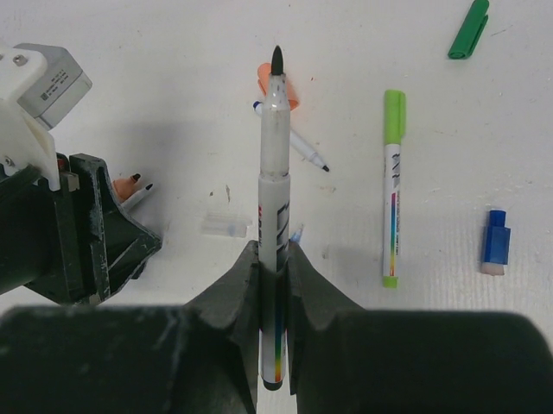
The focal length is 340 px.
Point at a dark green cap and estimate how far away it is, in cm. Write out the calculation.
Location: (467, 38)
Endpoints: (461, 25), (480, 35)
Apparent size = sqrt((480 - 461)**2 + (35 - 25)**2) = 21 px
Real size ~ 1.4 cm
Distance = focal length * real size / apparent size = 340 * 1.4 / 21 = 22.7 cm
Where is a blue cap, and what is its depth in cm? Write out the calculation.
Location: (498, 235)
Endpoints: (494, 263), (499, 210)
Apparent size = sqrt((499 - 494)**2 + (263 - 210)**2) = 53 px
Real size ~ 3.3 cm
Distance = focal length * real size / apparent size = 340 * 3.3 / 53 = 21.2 cm
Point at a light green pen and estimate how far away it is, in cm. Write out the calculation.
Location: (394, 98)
Endpoints: (393, 287), (395, 91)
Apparent size = sqrt((395 - 393)**2 + (287 - 91)**2) = 196 px
Real size ~ 13.8 cm
Distance = focal length * real size / apparent size = 340 * 13.8 / 196 = 23.9 cm
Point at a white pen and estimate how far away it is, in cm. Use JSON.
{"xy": [275, 120], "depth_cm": 9.2}
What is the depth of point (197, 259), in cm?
28.8
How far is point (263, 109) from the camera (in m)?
0.09
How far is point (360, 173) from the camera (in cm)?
24.9
